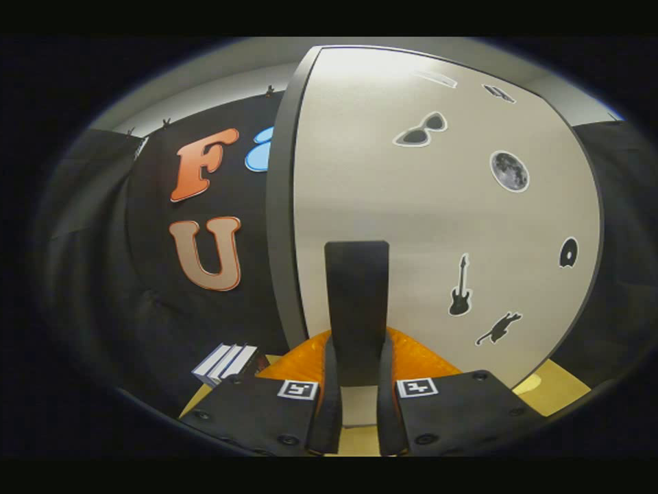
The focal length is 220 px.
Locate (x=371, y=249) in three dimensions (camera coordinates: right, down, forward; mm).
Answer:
(19, 1, 101)

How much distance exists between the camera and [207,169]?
66.5cm

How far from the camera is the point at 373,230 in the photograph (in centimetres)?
13.7

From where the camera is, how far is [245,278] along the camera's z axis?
2.082 feet

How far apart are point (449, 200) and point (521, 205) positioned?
7.1 centimetres

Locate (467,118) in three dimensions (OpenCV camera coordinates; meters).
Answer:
(0.097, -0.113, 0.116)

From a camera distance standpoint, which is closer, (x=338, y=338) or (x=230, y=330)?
(x=338, y=338)

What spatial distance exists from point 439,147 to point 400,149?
0.028 m

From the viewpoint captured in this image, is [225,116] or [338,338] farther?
[225,116]

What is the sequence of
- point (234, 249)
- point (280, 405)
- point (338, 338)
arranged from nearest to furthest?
point (280, 405)
point (338, 338)
point (234, 249)

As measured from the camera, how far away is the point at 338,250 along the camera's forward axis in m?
0.103

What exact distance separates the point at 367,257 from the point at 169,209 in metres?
0.833

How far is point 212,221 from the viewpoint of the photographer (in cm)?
63.4

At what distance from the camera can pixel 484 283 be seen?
141mm

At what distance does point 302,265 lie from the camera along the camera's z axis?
141 millimetres

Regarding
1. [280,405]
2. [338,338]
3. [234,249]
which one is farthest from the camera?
[234,249]

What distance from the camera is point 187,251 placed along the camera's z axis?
2.125 feet

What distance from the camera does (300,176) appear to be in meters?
0.133

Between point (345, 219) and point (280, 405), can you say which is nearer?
point (280, 405)

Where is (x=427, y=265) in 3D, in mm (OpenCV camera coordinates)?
(66, 14, 141)

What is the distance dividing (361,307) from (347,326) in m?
0.015

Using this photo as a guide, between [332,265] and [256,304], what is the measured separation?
2.014ft

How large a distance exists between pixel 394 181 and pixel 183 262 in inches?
29.96
